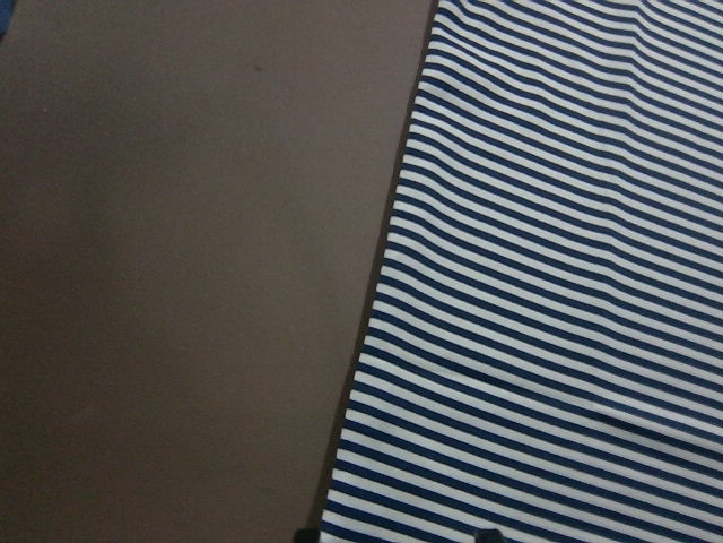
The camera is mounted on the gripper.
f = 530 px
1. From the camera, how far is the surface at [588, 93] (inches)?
8.7 inches
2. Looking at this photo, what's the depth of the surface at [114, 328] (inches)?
6.8 inches
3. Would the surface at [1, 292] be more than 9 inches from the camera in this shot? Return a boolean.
false
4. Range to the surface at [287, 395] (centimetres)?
17.7 centimetres
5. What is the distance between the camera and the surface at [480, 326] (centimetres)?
19.2 centimetres
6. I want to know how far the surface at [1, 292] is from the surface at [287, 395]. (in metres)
0.099 metres
